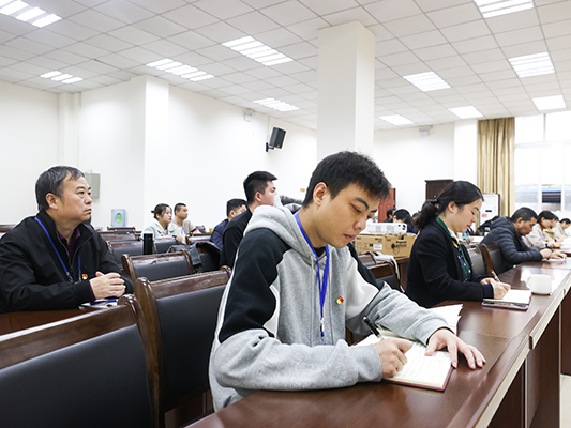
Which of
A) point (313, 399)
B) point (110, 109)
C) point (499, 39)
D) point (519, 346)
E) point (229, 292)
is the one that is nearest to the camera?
point (313, 399)

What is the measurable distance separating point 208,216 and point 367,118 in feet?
14.7

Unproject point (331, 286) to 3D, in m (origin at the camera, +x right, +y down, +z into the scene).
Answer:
(0.13, 0.21, 1.23)

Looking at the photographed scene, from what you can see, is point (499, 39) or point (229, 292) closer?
point (229, 292)

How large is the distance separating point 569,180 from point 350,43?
7.70 m

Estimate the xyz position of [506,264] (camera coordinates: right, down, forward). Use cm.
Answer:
(209, 48, 404)

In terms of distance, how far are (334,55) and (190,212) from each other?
4496mm

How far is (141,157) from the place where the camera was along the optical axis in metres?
7.66

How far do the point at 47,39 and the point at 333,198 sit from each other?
21.5 ft

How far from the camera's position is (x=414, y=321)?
1188 millimetres

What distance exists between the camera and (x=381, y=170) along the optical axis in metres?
1.15

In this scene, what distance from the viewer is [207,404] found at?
4.70ft

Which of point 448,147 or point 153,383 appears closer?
point 153,383

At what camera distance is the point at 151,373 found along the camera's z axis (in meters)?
1.01

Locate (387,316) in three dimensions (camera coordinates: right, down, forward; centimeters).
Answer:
(30, 30, 126)

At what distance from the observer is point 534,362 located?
82.3 inches

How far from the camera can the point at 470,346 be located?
1.07 meters

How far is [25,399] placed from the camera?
0.75m

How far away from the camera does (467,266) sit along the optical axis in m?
2.52

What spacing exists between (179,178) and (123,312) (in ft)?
25.0

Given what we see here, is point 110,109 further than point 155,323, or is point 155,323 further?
point 110,109

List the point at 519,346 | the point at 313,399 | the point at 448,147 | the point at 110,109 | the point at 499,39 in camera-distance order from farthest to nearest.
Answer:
the point at 448,147 > the point at 110,109 > the point at 499,39 > the point at 519,346 > the point at 313,399

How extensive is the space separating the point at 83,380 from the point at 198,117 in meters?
8.27
